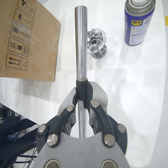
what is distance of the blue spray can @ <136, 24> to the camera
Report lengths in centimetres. 11.7 centimetres
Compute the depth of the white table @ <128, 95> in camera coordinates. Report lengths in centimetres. 19.1 centimetres
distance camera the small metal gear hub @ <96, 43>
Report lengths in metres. 0.173 metres
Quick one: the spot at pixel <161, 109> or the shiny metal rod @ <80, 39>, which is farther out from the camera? The spot at pixel <161, 109>
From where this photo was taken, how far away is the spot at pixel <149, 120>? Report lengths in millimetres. 169 millimetres
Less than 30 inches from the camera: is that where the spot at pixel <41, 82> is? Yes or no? Yes
